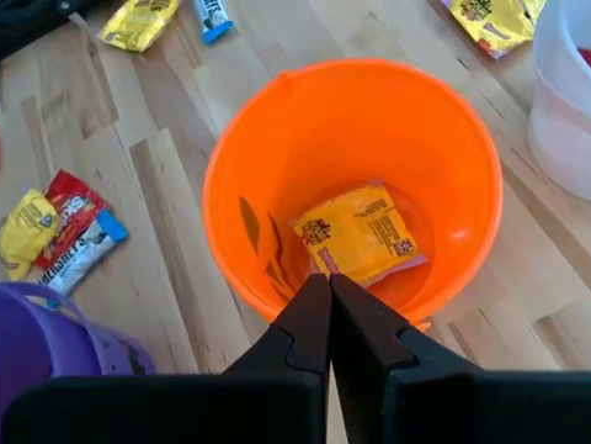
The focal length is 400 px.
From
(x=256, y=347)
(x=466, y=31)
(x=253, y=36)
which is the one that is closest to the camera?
(x=256, y=347)

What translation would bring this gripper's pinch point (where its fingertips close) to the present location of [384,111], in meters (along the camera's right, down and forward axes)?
(0.043, -0.085, 0.131)

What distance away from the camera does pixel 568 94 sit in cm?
20.2

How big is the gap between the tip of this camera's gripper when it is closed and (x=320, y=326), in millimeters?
36

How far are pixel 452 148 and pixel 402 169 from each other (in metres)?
0.066

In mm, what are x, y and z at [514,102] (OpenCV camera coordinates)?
(170, -92, 309)

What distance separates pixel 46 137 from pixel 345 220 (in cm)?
33.6

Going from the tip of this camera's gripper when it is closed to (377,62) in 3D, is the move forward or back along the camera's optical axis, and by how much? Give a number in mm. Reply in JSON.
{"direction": "forward", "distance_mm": 105}

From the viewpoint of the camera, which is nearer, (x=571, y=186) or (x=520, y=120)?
(x=571, y=186)

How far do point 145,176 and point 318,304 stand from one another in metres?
0.325

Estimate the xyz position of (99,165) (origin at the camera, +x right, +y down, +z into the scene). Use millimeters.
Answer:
(-192, -55, 388)

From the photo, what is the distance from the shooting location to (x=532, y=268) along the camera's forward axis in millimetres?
268

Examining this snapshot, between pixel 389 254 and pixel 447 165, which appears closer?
pixel 447 165

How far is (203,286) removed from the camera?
0.320m

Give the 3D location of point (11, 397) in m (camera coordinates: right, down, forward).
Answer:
(-0.213, 0.131, 0.295)

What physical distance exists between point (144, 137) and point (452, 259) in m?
0.310

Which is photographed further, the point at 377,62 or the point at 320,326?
the point at 377,62

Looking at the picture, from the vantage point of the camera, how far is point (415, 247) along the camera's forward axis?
278mm

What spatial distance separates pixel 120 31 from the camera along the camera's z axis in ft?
1.419

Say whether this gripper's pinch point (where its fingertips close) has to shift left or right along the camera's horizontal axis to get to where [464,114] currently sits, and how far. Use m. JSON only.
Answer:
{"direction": "right", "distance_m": 0.073}

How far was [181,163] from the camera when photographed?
1.198 ft

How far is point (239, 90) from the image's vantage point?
1.240 ft

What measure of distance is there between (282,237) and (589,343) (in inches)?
8.23

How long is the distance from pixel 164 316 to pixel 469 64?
0.323 m

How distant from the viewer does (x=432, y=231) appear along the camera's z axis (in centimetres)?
28.4

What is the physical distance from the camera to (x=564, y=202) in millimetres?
277

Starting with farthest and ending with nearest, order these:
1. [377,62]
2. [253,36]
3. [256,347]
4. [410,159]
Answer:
1. [253,36]
2. [410,159]
3. [377,62]
4. [256,347]
